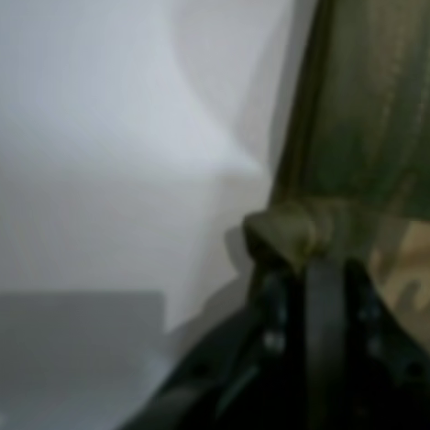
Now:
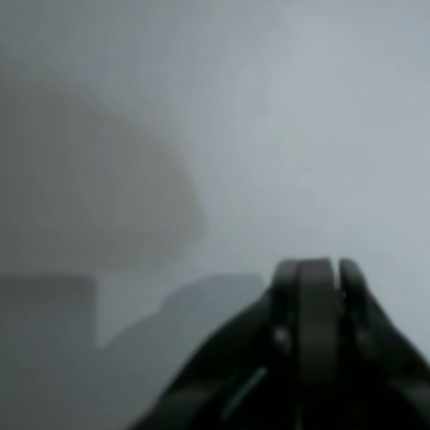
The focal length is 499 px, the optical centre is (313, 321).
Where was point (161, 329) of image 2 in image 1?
out of view
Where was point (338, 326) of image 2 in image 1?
on the gripper
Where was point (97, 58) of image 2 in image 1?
out of view
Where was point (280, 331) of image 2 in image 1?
on the gripper
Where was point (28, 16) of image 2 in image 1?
out of view
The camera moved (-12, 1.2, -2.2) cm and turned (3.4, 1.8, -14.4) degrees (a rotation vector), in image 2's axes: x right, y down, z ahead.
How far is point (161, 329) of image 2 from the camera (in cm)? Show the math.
In image 1: out of view, so can't triangulate
Depth ≈ 15.9 cm
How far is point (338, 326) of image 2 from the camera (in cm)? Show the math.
In image 1: it moves with the camera, so can't triangulate
Depth ≈ 9.9 cm
